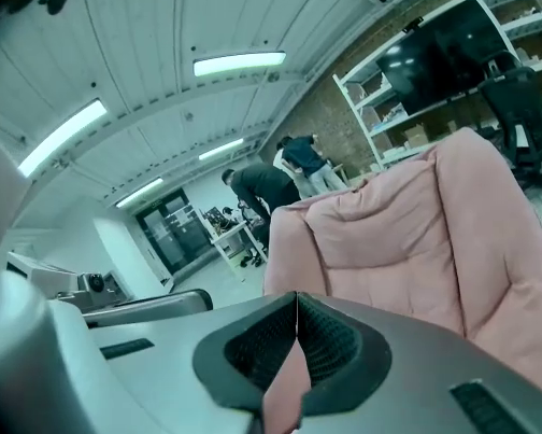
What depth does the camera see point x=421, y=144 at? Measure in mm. ~1340 mm.
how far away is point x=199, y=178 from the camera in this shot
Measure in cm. ~477.1 cm.
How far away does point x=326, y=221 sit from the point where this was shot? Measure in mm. ~422 mm.
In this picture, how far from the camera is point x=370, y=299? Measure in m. ~0.339 m.
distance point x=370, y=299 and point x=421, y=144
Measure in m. ~2.115 m.
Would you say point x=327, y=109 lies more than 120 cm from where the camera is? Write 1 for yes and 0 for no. 1
